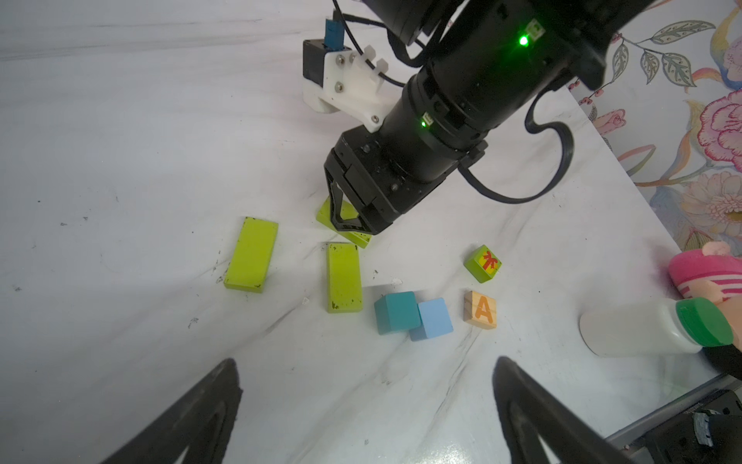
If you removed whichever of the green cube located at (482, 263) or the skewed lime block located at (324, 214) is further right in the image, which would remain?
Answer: the skewed lime block
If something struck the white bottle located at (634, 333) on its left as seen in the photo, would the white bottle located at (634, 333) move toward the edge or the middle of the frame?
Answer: the edge
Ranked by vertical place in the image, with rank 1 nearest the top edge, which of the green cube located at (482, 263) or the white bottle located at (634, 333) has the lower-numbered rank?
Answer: the green cube
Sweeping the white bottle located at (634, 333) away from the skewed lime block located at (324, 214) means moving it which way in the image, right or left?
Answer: right
